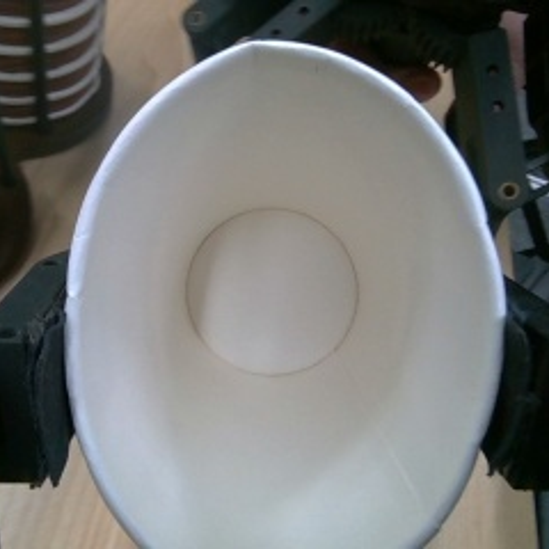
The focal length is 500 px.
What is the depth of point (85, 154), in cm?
27.2
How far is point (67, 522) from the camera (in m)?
0.185
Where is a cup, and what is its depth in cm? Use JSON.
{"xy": [287, 298], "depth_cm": 13.3}
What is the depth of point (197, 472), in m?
0.088
